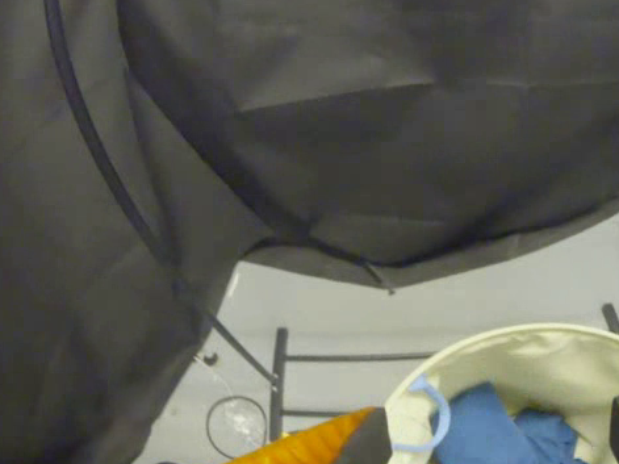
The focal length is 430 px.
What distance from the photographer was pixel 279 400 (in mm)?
801

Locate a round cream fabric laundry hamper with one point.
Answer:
(552, 366)

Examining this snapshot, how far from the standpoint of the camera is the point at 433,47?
735mm

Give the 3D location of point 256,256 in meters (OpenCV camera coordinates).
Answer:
(-0.149, 0.078, 1.161)

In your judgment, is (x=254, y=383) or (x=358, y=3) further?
(x=254, y=383)

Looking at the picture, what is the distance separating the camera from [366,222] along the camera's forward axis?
1.023 meters

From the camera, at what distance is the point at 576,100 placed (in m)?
0.749

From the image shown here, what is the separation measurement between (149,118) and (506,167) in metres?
0.880

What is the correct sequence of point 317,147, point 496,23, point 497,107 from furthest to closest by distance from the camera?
point 317,147
point 497,107
point 496,23

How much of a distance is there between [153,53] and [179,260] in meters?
0.543

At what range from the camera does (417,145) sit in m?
0.881

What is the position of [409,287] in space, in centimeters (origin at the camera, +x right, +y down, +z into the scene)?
(23.7, 15.4, 99.3)

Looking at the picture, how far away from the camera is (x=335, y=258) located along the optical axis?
1106 millimetres

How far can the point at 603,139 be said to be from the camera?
813 mm

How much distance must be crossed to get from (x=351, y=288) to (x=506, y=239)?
45.5cm

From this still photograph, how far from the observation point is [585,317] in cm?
80.5

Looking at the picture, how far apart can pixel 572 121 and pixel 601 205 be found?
0.385m

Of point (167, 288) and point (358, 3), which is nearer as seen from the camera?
point (358, 3)
